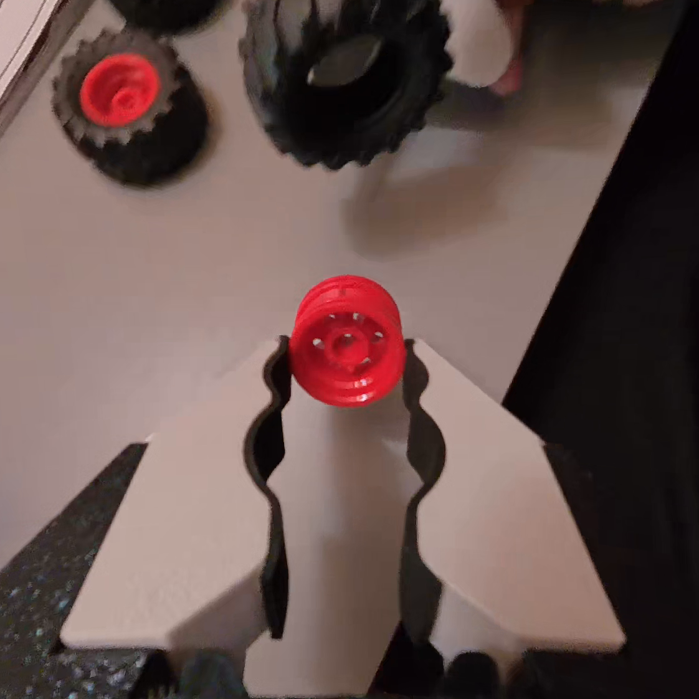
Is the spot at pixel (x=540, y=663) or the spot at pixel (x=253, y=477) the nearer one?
The spot at pixel (x=540, y=663)
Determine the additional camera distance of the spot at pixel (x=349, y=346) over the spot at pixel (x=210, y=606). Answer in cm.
7.4 cm
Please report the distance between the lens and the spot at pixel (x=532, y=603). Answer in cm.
6.5 cm
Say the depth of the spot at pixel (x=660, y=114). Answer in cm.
25.2 cm
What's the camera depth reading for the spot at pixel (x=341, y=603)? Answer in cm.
16.8 cm
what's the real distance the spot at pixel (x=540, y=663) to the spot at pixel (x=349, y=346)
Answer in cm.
9.2 cm
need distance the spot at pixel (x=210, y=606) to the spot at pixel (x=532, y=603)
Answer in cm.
4.3 cm
